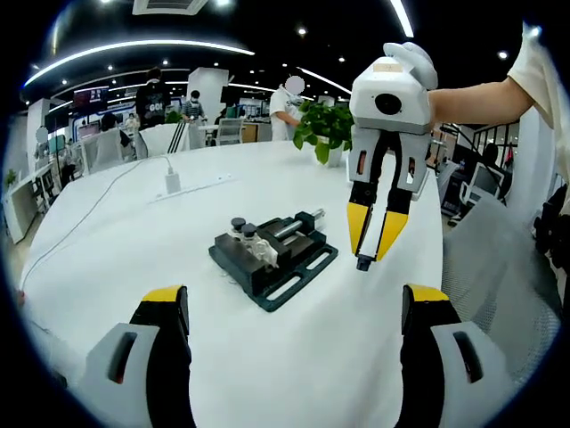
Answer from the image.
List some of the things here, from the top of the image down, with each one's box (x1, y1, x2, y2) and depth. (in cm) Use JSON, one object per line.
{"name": "black monitor screen", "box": [221, 86, 243, 105], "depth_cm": 363.1}
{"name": "green potted plant", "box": [293, 101, 354, 167], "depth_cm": 70.7}
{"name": "green potted plant", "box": [165, 111, 183, 124], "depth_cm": 240.4}
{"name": "gray mesh office chair", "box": [216, 119, 244, 145], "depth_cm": 297.0}
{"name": "white power adapter", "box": [165, 166, 181, 194], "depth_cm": 40.7}

